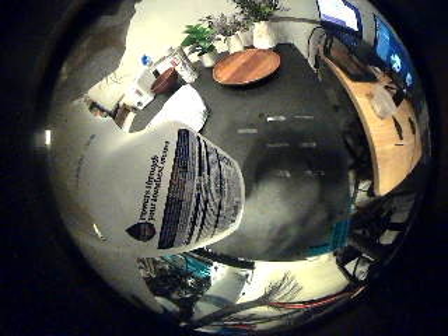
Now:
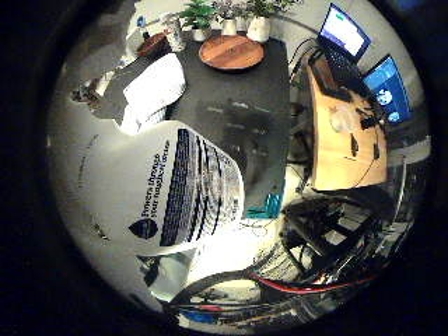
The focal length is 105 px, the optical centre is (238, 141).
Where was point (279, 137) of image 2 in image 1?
[333, 146]
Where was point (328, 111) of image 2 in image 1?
[366, 98]
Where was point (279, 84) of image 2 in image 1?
[307, 85]
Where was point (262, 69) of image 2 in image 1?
[284, 73]
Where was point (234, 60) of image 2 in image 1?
[251, 72]
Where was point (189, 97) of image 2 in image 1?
[215, 123]
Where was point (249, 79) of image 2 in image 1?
[274, 88]
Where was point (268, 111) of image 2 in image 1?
[309, 117]
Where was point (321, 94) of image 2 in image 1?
[352, 82]
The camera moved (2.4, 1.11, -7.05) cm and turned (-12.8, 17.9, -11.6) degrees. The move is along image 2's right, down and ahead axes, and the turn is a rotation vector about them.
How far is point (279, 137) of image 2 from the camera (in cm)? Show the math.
In image 1: (333, 146)
Lens distortion: too large to triangulate
Estimated depth ~ 33.2 cm
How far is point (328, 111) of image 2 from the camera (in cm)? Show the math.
In image 1: (366, 98)
Lens distortion: too large to triangulate
Estimated depth ~ 38.7 cm
